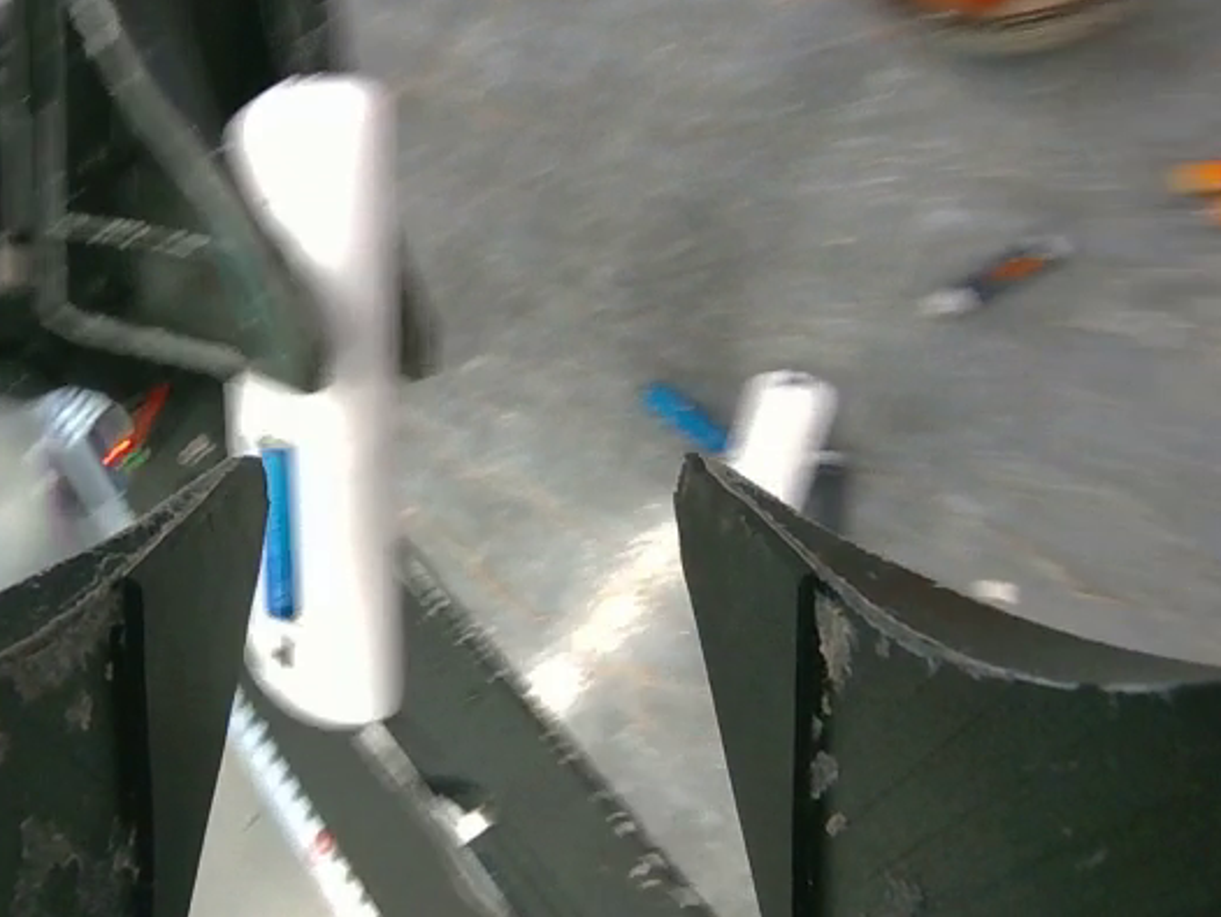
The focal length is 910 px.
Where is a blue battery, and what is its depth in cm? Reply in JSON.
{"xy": [282, 586], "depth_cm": 20.1}
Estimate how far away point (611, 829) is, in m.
0.340
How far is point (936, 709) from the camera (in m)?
0.067
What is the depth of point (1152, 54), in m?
0.307
